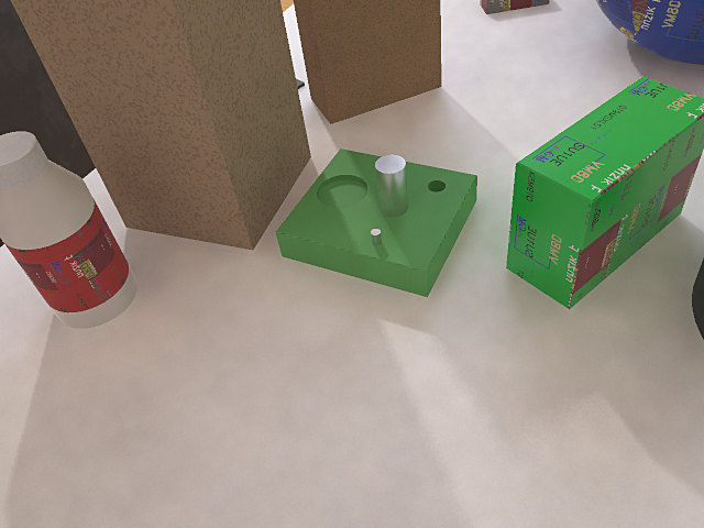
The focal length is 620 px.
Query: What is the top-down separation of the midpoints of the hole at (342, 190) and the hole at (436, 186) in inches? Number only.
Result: 2.4
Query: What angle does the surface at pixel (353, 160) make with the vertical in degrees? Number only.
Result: 90
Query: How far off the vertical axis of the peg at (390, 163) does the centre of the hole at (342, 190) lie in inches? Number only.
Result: 1.5
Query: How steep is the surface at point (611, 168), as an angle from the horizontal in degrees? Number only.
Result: 0
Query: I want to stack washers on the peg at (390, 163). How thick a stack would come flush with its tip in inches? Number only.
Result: 1.3
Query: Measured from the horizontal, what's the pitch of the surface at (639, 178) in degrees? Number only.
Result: 90
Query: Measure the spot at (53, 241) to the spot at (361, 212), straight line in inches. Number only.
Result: 6.8
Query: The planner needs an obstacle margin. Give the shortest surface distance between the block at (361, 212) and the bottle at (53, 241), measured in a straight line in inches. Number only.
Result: 3.6
